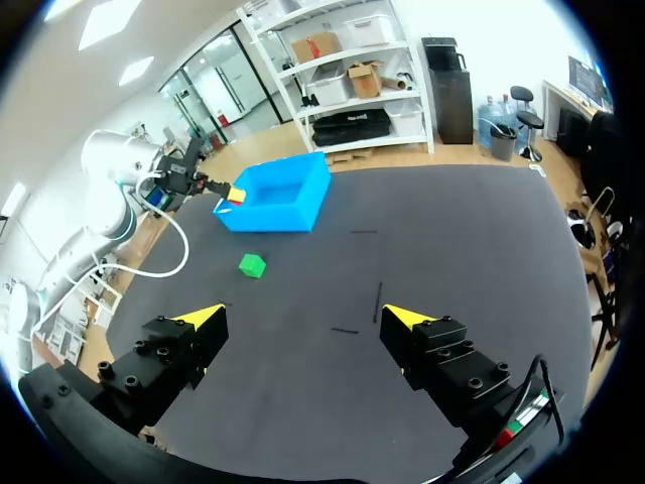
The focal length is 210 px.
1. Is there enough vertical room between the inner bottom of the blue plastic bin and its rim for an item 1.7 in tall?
Yes
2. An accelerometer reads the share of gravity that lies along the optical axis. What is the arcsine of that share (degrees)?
47
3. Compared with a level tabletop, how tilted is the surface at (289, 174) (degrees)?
85
